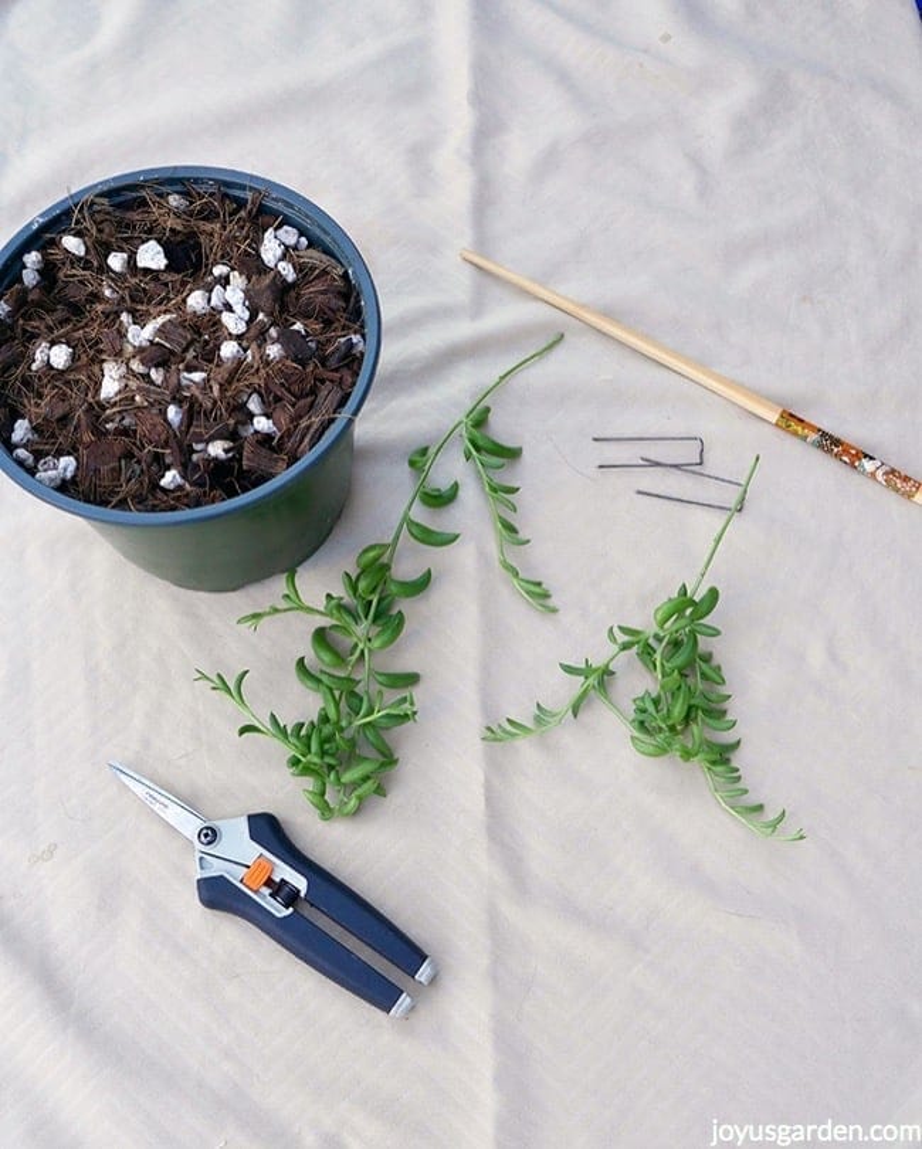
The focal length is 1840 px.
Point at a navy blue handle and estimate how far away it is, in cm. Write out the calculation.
Position in the image: (302, 942)
Edge pixels: (199, 878), (397, 1000)
Size in the image = sqrt((397 - 199)^2 + (1000 - 878)^2) = 233 px
True size: about 9.7 cm
Distance = focal length * true size / size in the image = 1840 * 9.7 / 233 = 76.6 cm
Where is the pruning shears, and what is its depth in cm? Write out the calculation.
Position in the image: (277, 895)
Edge pixels: (109, 765), (413, 1000)
Size in the image = sqrt((413 - 109)^2 + (1000 - 765)^2) = 384 px
True size: about 16.2 cm
Distance = focal length * true size / size in the image = 1840 * 16.2 / 384 = 77.6 cm
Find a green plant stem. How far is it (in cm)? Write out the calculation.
Position in the image: (376, 629)
Edge pixels: (304, 790), (559, 335)
Size in the image = sqrt((559 - 304)^2 + (790 - 335)^2) = 522 px
True size: about 22.8 cm
Distance = focal length * true size / size in the image = 1840 * 22.8 / 522 = 80.4 cm
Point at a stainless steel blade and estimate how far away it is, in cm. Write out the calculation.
Position in the image: (162, 802)
Edge pixels: (109, 762), (197, 830)
Size in the image = sqrt((197 - 109)^2 + (830 - 762)^2) = 111 px
True size: about 4.8 cm
Distance = focal length * true size / size in the image = 1840 * 4.8 / 111 = 79.6 cm
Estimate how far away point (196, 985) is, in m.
0.783
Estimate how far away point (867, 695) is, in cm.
82.8
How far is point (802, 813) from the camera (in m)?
0.809
